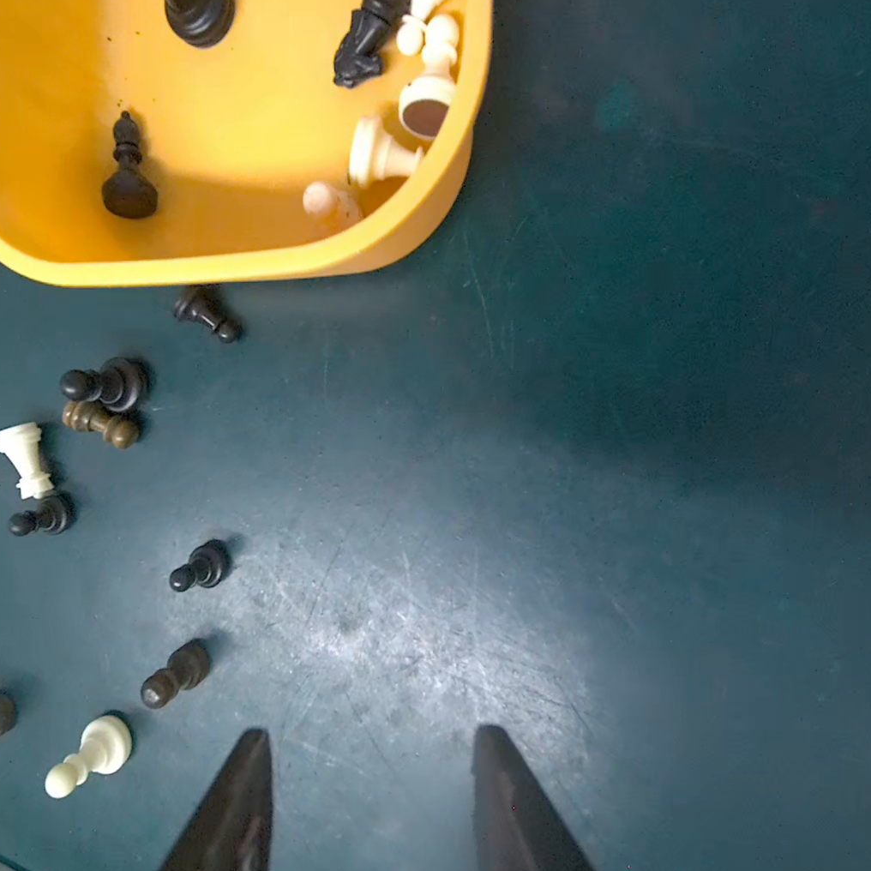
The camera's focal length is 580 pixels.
Q1. Should a hand pushing the black pawn at pixel (203, 571) toward the gripper rest on its left side, camera's view?
A1. Yes.

Q2. Is the white pawn at pixel (106, 739)'s pixel x-coordinate greater than half the image width?
A2. No.

Q3. Calling sorted(objects, key=lambda o: o.y) on pixel coordinates with y pointing down, which is last, the white pawn at pixel (106, 739) or the black pawn at pixel (203, 571)?
A3. The white pawn.

